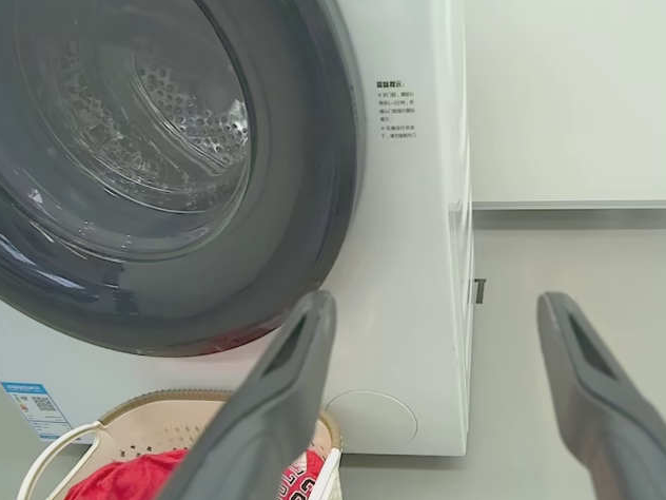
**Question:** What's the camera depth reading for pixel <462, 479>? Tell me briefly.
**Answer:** That's 59.2cm.

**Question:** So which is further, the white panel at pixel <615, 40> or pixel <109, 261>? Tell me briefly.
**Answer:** The white panel at pixel <615, 40> is deeper.

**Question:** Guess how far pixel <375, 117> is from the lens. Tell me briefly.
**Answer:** Approximately 42.1cm.

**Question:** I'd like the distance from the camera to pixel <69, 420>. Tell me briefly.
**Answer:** I'd estimate 70.3cm.

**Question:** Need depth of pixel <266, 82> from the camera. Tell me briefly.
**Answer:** I'd say 39.5cm.

